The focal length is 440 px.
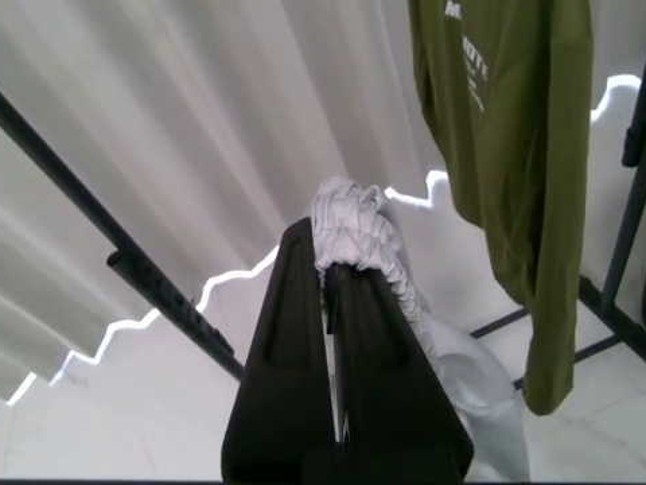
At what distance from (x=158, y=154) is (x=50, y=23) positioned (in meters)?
0.356

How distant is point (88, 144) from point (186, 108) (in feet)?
0.816

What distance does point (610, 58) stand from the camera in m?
1.402

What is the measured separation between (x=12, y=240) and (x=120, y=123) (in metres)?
0.434

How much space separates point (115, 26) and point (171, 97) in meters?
0.188

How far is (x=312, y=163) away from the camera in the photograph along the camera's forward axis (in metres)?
1.265

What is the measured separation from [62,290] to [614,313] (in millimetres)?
1419

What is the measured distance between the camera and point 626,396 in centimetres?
93.7

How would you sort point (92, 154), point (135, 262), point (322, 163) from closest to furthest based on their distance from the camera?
point (135, 262) < point (92, 154) < point (322, 163)

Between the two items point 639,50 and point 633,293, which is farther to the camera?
point 639,50

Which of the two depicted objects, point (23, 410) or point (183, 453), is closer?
point (183, 453)

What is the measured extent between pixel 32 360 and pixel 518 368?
1.393 m

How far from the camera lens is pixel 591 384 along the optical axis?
0.966 meters

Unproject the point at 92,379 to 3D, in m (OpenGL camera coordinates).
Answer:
(-0.737, -0.438, -1.332)

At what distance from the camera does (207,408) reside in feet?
3.785

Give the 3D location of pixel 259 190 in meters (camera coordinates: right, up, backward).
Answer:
(-0.185, 0.150, -1.250)

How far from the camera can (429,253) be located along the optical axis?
1291mm

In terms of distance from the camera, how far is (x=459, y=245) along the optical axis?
1279 millimetres

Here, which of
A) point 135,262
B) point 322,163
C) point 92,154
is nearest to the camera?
point 135,262

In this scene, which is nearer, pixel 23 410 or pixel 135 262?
pixel 135 262

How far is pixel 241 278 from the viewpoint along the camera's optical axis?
55.89 inches

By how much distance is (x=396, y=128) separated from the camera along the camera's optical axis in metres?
1.293

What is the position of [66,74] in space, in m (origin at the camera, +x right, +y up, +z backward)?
(-0.544, 0.358, -0.879)
